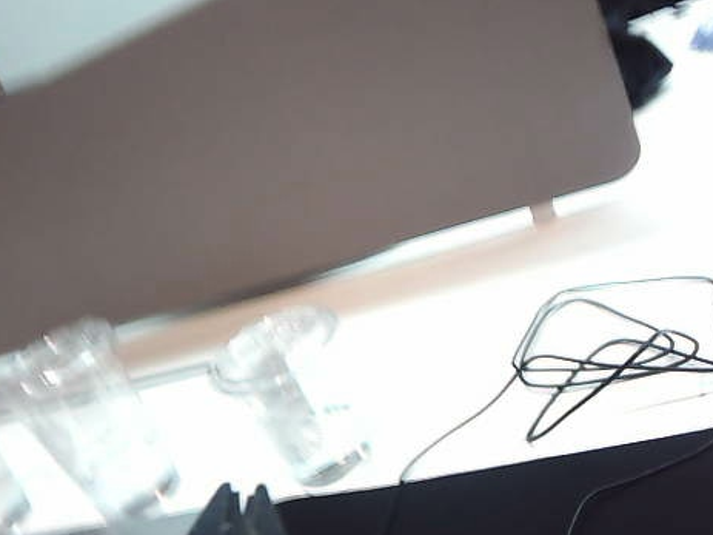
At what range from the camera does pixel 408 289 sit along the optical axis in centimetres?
72.6

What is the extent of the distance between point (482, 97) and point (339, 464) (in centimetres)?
37.1

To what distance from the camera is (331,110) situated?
70.1 cm

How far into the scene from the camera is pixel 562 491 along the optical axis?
1.346ft

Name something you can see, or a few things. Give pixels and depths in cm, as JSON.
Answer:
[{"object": "coffee cup", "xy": [296, 398], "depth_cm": 44.9}]

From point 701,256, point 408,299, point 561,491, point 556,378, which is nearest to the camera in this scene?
point 561,491

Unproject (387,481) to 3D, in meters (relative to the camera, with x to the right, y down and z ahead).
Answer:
(0.020, 0.144, 0.480)

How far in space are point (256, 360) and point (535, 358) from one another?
212 mm

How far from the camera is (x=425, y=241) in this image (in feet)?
2.69

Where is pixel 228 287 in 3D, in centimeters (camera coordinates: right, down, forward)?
(-15.5, 2.4, 84.4)

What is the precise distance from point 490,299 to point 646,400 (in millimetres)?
203

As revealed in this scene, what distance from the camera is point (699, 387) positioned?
44.8cm

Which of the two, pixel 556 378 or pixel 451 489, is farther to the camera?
pixel 556 378

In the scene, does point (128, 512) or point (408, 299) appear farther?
point (408, 299)

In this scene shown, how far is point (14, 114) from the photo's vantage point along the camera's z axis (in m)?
0.77

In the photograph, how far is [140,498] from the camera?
53.7cm

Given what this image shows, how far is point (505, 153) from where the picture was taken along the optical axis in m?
0.69

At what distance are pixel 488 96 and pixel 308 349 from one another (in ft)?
1.12
